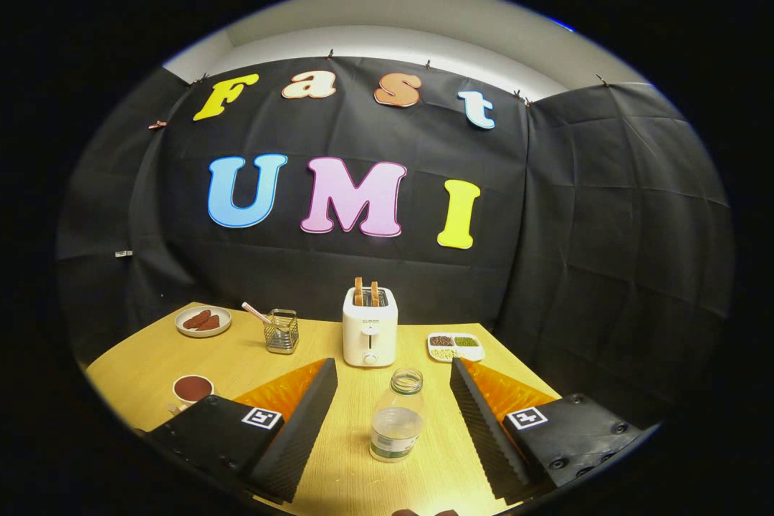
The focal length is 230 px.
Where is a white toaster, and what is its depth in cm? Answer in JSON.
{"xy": [370, 321], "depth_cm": 46.3}
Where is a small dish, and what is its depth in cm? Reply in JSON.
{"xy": [214, 309], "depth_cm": 61.5}
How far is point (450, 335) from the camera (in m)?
0.651
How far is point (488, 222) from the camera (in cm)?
88.3
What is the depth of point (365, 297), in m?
0.581
